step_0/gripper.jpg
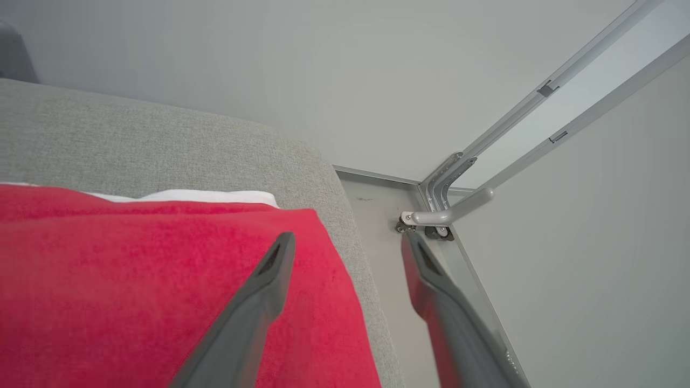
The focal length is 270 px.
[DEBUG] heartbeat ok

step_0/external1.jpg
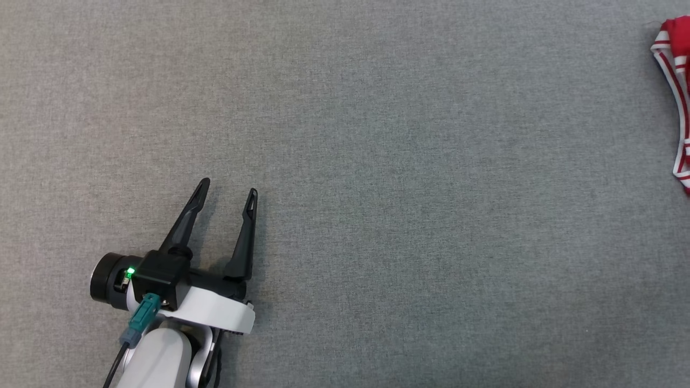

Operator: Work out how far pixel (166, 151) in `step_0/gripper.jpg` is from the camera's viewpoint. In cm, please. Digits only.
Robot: 21.3
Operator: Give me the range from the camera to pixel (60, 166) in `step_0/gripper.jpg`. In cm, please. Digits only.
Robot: 16.9
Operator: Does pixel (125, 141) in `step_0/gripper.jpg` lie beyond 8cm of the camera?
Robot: yes
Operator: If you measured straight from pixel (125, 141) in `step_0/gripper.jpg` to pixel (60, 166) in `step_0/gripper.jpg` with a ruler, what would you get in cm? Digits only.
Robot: 4.5
